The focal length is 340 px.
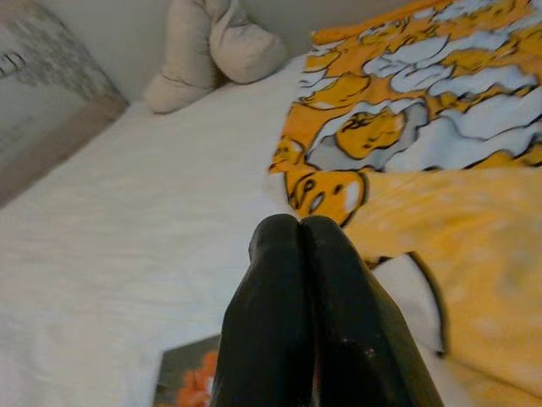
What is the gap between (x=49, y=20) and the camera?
3.776 ft

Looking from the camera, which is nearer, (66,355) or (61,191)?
(66,355)

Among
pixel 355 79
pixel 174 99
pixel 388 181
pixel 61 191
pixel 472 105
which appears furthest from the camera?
pixel 174 99

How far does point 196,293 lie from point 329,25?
3.050ft

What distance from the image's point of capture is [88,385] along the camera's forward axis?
32.4cm

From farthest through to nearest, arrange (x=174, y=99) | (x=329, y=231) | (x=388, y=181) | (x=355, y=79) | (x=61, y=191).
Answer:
(x=174, y=99) → (x=61, y=191) → (x=355, y=79) → (x=388, y=181) → (x=329, y=231)

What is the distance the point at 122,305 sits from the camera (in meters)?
0.40

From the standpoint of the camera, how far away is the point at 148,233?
0.52 m

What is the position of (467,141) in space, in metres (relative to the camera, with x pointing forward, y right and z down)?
(0.390, 0.227, -0.069)

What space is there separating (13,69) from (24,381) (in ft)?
3.35

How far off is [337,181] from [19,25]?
1214 mm

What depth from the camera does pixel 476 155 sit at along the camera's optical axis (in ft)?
1.19

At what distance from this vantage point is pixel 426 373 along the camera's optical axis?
61mm

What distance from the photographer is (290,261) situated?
72mm

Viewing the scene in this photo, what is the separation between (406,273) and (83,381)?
0.32 meters

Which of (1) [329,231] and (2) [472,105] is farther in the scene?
(2) [472,105]

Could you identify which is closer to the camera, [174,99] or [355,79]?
[355,79]

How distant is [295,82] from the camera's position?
82.2cm

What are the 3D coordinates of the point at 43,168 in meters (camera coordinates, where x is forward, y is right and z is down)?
(1.026, -0.682, -0.099)

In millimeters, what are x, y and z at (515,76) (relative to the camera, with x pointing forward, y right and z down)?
(462, 335, -170)

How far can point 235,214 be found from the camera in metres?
0.47

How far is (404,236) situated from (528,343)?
4.24 inches

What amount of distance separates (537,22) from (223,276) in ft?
2.16
